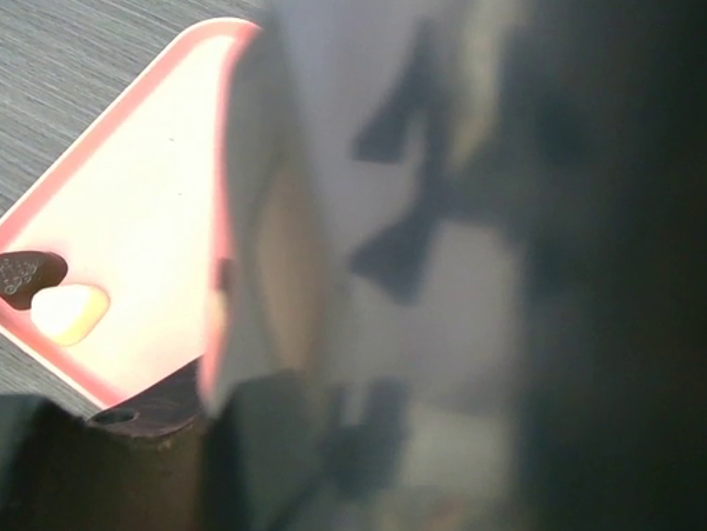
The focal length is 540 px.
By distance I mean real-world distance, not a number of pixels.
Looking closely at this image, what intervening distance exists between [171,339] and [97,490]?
23.2 cm

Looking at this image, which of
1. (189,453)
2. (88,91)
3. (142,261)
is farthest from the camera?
(88,91)

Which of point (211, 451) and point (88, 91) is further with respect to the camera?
point (88, 91)

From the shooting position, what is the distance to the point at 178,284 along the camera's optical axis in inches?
10.79

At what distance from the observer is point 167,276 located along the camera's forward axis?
0.904 feet

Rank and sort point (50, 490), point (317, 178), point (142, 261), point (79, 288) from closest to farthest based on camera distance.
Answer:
point (50, 490) → point (317, 178) → point (79, 288) → point (142, 261)

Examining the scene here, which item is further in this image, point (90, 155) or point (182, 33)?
point (182, 33)

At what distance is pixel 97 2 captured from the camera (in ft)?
1.13

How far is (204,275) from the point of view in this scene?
277 millimetres

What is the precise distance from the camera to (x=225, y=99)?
314 mm

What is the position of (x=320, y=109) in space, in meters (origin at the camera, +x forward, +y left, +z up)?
(0.227, 0.014, 0.066)

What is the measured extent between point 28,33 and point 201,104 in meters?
0.13

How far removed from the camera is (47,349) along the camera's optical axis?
25.6 cm

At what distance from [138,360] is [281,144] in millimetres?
128

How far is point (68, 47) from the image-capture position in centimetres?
33.0

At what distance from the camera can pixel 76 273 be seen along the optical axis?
0.28 m

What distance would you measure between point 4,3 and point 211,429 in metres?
0.40

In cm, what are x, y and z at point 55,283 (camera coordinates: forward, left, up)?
(27.0, 15.2, -0.9)

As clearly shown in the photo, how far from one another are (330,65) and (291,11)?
0.419 feet

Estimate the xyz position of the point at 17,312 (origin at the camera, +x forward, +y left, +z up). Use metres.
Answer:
(0.265, 0.169, -0.024)

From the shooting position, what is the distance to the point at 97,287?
268 millimetres

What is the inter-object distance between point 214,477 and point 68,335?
22.1 cm

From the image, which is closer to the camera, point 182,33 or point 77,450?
point 77,450
